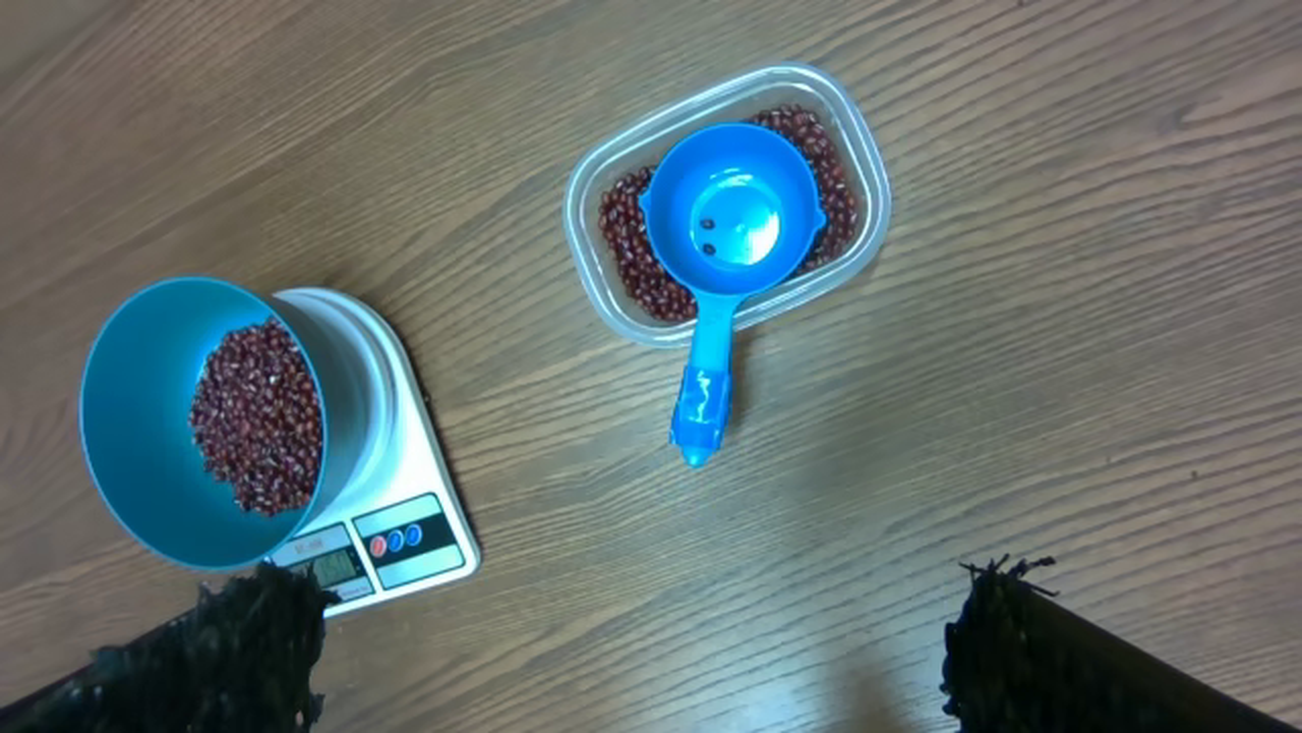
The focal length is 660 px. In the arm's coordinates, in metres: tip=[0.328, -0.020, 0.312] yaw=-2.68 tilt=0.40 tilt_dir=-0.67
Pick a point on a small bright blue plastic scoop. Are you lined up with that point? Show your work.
Small bright blue plastic scoop: pixel (729, 200)
Spot straight below the gripper: (742, 387)
Error right in the image: about -0.007 m
Error up in the image: about 0.109 m
Image right, in the arm's axes = (cos(yaw), sin(yaw)) = (cos(-2.68), sin(-2.68)) = (-0.895, -0.445)
Image up, in the arm's axes = (-sin(yaw), cos(yaw)) = (0.445, -0.895)
Move = error right * image right + error up * image up = -0.007 * (-0.895, -0.445) + 0.109 * (0.445, -0.895) = (0.055, -0.094) m
New position = tip + move = (0.328, -0.020) + (0.055, -0.094) = (0.383, -0.114) m
Distance to move = sqrt(0.055^2 + (-0.094)^2) = 0.109 m
Lined up (within 0.02 m)? 0.109 >= 0.02, so no
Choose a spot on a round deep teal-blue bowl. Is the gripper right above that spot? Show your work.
Round deep teal-blue bowl: pixel (169, 501)
Spot straight below the gripper: (742, 387)
Error right in the image: about -0.349 m
Error up in the image: about -0.072 m
Image right, in the arm's axes = (cos(yaw), sin(yaw)) = (cos(-2.68), sin(-2.68)) = (-0.895, -0.445)
Image up, in the arm's axes = (-sin(yaw), cos(yaw)) = (0.445, -0.895)
Move = error right * image right + error up * image up = -0.349 * (-0.895, -0.445) + (-0.072) * (0.445, -0.895) = (0.280, 0.220) m
New position = tip + move = (0.328, -0.020) + (0.280, 0.220) = (0.608, 0.200) m
Distance to move = sqrt(0.280^2 + 0.220^2) = 0.356 m
Lined up (within 0.02 m)? 0.356 >= 0.02, so no
